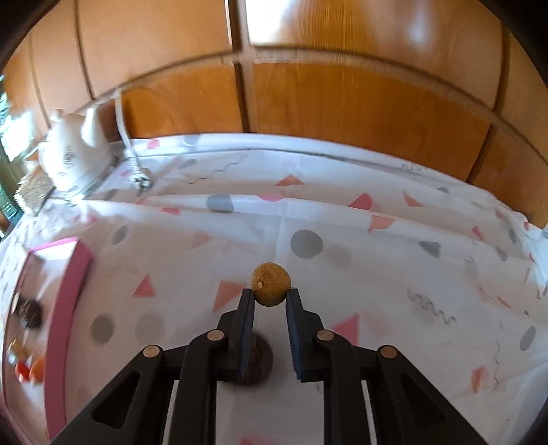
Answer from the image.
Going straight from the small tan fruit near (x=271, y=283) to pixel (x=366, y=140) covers 25.5 cm.
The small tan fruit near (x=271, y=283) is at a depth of 11.8 cm.
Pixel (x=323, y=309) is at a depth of 15.8 cm.
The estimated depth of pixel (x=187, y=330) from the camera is 14.9 cm.
